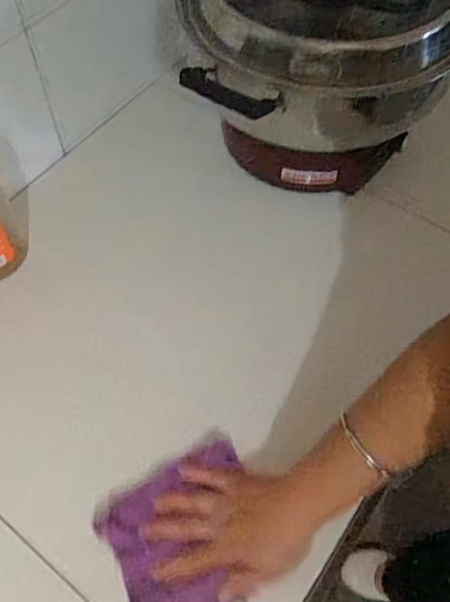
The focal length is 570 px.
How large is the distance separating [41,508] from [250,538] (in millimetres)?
383

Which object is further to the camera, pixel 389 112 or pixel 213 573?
pixel 389 112

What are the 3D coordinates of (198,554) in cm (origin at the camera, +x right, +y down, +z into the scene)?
(-2.5, 23.6, 54.4)

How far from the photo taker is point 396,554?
1.617 ft

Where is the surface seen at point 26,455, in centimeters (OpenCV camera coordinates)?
(-28.7, 22.3, 82.9)

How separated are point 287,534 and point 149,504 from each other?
13.6cm

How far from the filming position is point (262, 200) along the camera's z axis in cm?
104.1

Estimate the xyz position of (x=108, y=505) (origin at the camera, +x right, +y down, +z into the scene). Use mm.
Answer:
(-115, 200, 568)

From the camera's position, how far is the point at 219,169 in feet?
3.24

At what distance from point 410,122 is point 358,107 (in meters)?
0.09

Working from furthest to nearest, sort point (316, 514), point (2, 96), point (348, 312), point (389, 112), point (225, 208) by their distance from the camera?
point (225, 208)
point (348, 312)
point (2, 96)
point (389, 112)
point (316, 514)

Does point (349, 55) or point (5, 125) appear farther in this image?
point (5, 125)

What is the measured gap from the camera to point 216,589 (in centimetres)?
53.4

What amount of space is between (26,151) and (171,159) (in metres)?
0.25

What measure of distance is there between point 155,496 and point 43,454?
334mm

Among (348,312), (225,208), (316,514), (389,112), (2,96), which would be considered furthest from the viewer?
(225,208)

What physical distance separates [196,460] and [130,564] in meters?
0.11

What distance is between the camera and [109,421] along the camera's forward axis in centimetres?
91.1

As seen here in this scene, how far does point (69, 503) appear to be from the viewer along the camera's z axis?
0.82 m

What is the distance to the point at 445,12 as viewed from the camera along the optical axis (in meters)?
0.56

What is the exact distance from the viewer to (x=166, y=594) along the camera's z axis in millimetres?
536

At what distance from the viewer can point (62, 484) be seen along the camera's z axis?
32.76 inches

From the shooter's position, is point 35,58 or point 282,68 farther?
point 35,58
